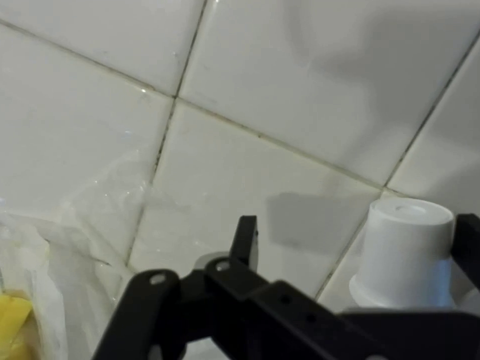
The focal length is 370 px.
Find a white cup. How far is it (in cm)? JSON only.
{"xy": [405, 255], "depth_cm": 15.6}
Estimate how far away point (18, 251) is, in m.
0.217
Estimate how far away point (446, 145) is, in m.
0.172
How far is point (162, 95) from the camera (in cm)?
17.2
